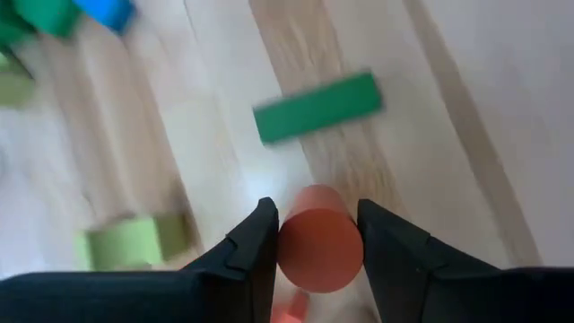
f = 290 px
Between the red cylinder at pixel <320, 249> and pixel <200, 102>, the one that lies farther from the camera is pixel <200, 102>.
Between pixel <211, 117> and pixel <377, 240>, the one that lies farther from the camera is pixel <211, 117>.
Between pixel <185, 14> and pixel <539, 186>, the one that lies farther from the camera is pixel <185, 14>.
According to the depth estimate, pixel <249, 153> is 19.4 cm from the camera.
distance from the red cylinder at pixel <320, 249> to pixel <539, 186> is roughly 14.8 cm
